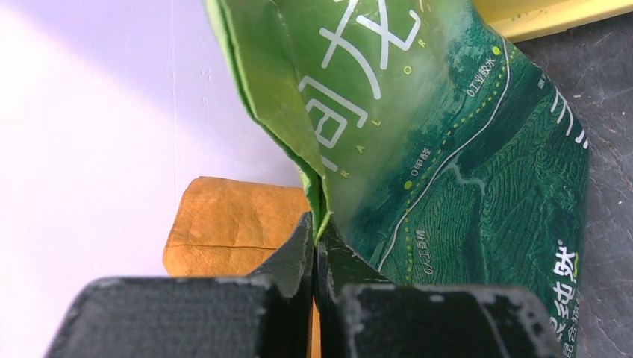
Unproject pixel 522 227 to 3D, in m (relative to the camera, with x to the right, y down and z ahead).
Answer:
(0.122, 0.029, 0.194)

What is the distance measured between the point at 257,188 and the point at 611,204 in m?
0.318

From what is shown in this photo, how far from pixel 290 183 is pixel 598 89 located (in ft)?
1.544

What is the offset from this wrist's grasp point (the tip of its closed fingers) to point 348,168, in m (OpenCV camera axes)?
(0.014, -0.024, 0.005)

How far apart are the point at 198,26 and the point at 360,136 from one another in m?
0.576

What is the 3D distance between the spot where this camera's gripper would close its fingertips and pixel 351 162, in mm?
32

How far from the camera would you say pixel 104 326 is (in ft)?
0.101

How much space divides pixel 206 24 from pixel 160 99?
0.596 ft

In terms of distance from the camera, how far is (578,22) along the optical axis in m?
0.175

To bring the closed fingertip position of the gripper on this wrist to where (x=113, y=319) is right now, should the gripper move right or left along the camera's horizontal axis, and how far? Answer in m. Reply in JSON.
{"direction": "left", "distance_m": 0.019}

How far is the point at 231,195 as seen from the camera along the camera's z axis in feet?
1.170

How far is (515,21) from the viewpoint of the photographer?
0.196 metres

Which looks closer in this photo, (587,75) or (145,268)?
(587,75)

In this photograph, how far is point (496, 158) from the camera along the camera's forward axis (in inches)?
7.54

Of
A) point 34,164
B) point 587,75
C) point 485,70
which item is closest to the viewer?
point 485,70

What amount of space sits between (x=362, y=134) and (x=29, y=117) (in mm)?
537

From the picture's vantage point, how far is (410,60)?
15.5cm

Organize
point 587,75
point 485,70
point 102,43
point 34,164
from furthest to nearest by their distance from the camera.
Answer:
point 102,43, point 34,164, point 587,75, point 485,70

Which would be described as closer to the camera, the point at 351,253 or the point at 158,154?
the point at 351,253

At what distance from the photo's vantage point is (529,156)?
197mm

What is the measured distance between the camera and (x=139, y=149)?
51.1cm

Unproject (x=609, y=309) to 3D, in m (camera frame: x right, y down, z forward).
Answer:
(0.205, 0.093, 0.227)

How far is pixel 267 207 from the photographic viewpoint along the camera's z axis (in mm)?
347

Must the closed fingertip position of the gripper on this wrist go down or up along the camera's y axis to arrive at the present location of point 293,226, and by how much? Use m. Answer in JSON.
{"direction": "down", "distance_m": 0.030}

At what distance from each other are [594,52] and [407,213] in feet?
0.653

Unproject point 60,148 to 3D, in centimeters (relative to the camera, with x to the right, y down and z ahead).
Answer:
(-38.2, -4.6, 46.6)

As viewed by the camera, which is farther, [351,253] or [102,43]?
[102,43]
